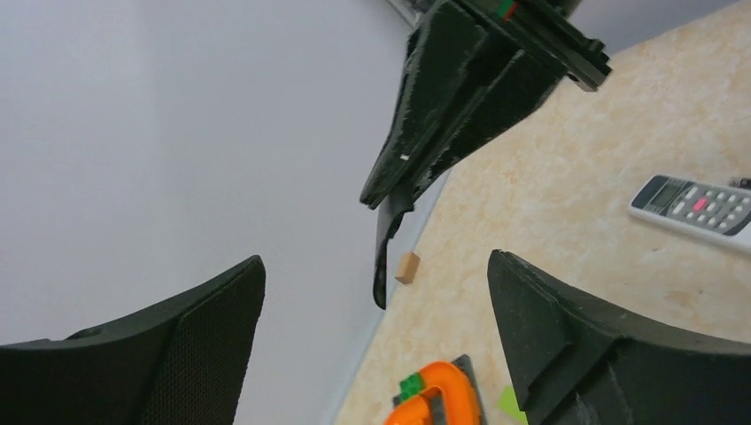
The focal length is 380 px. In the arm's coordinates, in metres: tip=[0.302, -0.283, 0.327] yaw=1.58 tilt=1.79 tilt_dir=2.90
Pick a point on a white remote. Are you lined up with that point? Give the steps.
White remote: at (702, 210)
Spot straight below the gripper: below the image
Offset right in the image ~ 0.136 m
Offset up in the image ~ 0.189 m
Image right, in the arm's axes = (cos(yaw), sin(yaw)) = (cos(1.58), sin(1.58)) = (-0.009, 1.000)
Image up, in the arm's axes = (-sin(yaw), cos(yaw)) = (-1.000, -0.009)
Move = offset right * image right + offset up * image up = 0.136 * (-0.009, 1.000) + 0.189 * (-1.000, -0.009) = (-0.190, 0.134) m
Target = tip + move = (0.302, -0.283) + (-0.190, 0.134) = (0.112, -0.149) m
Length of the move = sqrt((-0.190)**2 + 0.134**2) = 0.232 m
Lined up (within 0.02 m)? 0.232 >= 0.02, so no
